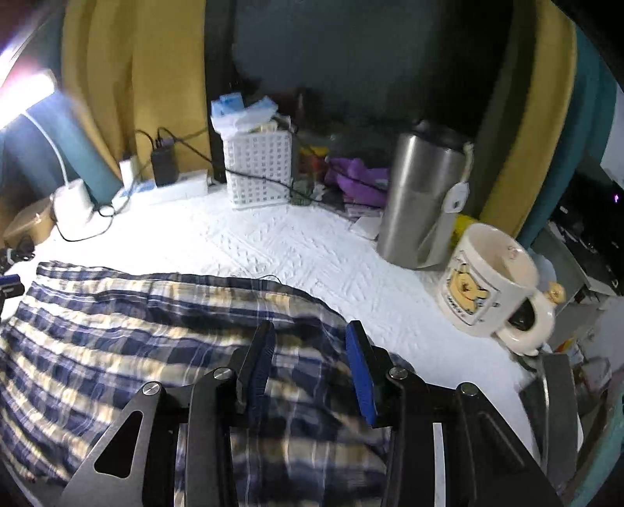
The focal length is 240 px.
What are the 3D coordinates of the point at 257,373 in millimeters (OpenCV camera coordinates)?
(-20, 40, 83)

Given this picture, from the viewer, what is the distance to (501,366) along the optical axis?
17.3cm

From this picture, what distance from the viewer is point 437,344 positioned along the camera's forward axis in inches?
7.78

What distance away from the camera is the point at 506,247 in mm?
207

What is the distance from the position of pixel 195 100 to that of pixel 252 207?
0.684ft

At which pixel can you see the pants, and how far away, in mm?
(136, 332), 161 mm

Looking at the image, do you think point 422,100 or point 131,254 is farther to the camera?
point 422,100

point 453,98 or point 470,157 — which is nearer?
point 470,157

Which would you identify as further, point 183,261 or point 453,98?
point 453,98

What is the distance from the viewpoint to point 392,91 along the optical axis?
0.362 metres

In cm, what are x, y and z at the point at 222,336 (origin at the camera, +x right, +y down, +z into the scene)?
(-6.7, 5.3, 17.1)

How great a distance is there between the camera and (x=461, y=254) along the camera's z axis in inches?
7.68

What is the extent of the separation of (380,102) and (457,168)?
315mm

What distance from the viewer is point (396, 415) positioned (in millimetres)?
62

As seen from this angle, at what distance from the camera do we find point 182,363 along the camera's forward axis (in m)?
0.144

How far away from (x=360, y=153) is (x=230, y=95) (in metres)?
0.271

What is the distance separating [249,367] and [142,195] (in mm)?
401

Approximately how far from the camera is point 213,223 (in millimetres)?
316

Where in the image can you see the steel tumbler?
(421,195)
